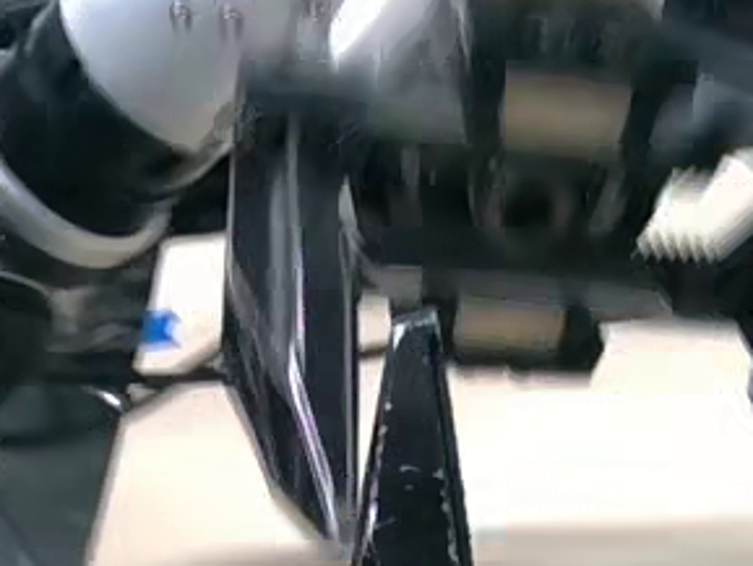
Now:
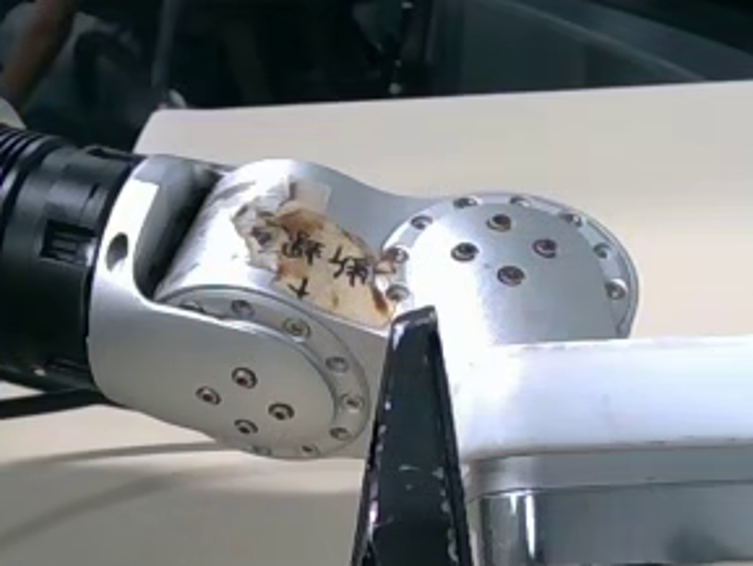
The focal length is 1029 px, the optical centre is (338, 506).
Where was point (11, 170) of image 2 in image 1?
moved
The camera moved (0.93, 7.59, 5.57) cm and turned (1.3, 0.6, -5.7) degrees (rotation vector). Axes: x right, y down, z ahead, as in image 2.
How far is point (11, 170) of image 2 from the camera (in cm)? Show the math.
Same point in image 1: it moved, so can't triangulate
Depth ≈ 22.6 cm
